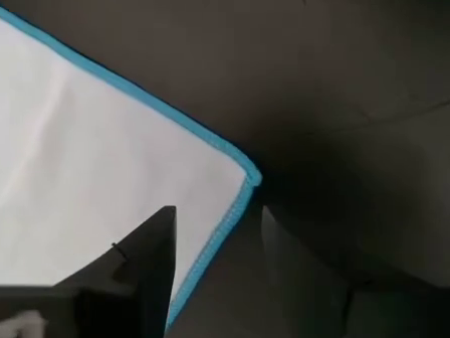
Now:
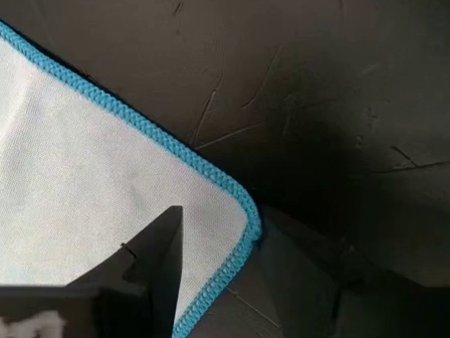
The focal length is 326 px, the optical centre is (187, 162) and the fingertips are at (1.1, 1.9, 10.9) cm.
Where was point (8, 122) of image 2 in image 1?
[45, 113]
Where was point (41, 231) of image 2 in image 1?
[71, 210]
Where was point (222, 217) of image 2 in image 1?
[225, 175]
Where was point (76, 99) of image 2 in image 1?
[104, 89]
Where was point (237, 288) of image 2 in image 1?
[239, 234]
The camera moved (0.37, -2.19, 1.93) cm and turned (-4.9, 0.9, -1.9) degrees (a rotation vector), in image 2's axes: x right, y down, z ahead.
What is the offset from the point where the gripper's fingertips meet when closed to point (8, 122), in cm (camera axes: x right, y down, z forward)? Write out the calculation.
Same point in image 1: (45, 113)
Lens distortion: small
With the camera's turn undone = (45, 113) rotated by (4.9, -0.9, 1.9) degrees = (39, 79)
Parallax in y = 79 - 122 = -43 px
Pixels from centre = 79 - 162 = -83 px
Depth = (focal length × move down - pixels from centre × move ahead) / parallax = (326 × (-2.19) - (-83) × 1.93) / (-43) = (-713.94 - (-160.19)) / (-43) = -553.75 / (-43) = 12.9 cm
Right of the camera = (x - centre x) × depth / focal length = (8 - 187) × 12.9 / 326 = -7.1 cm
Down from the camera = (y - centre y) × depth / focal length = (122 - 162) × 12.9 / 326 = -1.6 cm
From the fingertips = (right, down, depth) - fingertips = (-7.1, -1.6, 12.9) - (1.1, 1.9, 10.9) = (-8.2, -3.5, 2.0) cm
Would closing now pinch that exact spot? no
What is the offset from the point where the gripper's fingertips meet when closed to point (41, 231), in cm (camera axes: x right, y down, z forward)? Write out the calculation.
Same point in image 1: (71, 210)
Lens distortion: small
With the camera's turn undone = (71, 210) rotated by (4.9, -0.9, 1.9) degrees = (65, 178)
Parallax in y = 178 - 231 = -53 px
Pixels from centre = 178 - 162 = 16 px
Depth = (focal length × move down - pixels from centre × move ahead) / parallax = (326 × (-2.19) - 16 × 1.93) / (-53) = (-713.94 - 30.88) / (-53) = -744.82 / (-53) = 14.1 cm
Right of the camera = (x - centre x) × depth / focal length = (41 - 187) × 14.1 / 326 = -6.3 cm
Down from the camera = (y - centre y) × depth / focal length = (231 - 162) × 14.1 / 326 = 3.0 cm
From the fingertips = (right, down, depth) - fingertips = (-6.3, 3.0, 14.1) - (1.1, 1.9, 10.9) = (-7.4, 1.1, 3.2) cm
Would closing now pinch that exact spot? no
